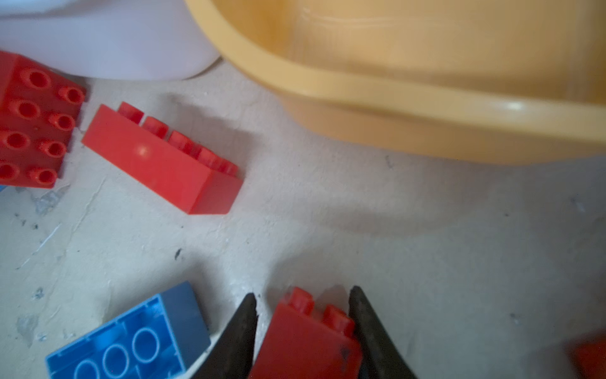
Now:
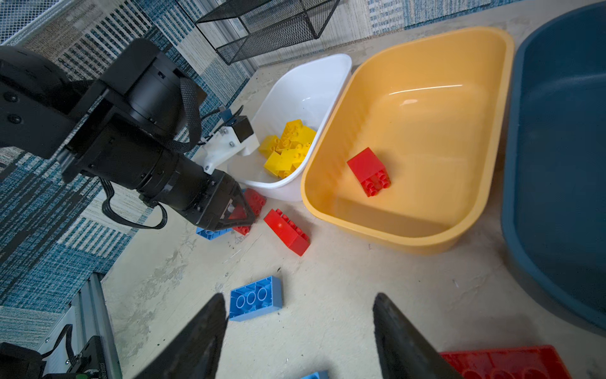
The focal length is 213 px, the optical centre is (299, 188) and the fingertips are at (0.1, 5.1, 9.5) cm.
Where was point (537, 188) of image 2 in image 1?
out of view
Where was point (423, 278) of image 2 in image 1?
[514, 207]
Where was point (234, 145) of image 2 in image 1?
out of view
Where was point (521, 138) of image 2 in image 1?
out of view
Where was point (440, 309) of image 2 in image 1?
[554, 261]
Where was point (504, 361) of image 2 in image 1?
out of view
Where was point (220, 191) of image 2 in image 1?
out of view
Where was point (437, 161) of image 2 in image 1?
out of view
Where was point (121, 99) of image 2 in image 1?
out of view
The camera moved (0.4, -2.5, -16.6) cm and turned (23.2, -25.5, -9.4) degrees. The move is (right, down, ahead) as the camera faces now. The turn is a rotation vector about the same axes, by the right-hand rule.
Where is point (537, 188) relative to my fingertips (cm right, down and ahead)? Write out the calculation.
Same point in image 1: out of view, so can't triangulate
Estimated depth ~ 18.3 cm
Right of the camera ~ 20.6 cm
Down from the camera ~ 0.0 cm
From the fingertips = (right, down, depth) - fingertips = (20.6, 0.0, 18.3) - (0.1, 5.1, 9.5) = (20.5, -5.1, 8.8) cm
Would the fingertips close on that exact spot? no
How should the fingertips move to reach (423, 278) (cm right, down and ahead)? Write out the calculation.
Same point in image 1: (514, 207)
Lens distortion: small
Corrected for the turn = (514, 207) rotated by (-23.2, 25.5, 9.4) degrees = (1088, 539)
Shift in x = 1088 - 423 = 665 px
Pixels from centre = 1088 - 299 = 789 px
Depth = (focal length * move right - pixels from centre * move ahead) / shift = (213 * 0.4 - 789 * (-16.6)) / 665 = (85.2 - (-13097.4)) / 665 = 13182.6 / 665 = 19.8 cm
Right of the camera ~ 11.6 cm
Down from the camera ~ 7.8 cm
From the fingertips = (right, down, depth) - fingertips = (11.6, 7.8, 19.8) - (0.1, 5.1, 9.5) = (11.5, 2.7, 10.3) cm
Would the fingertips close on that exact spot? no
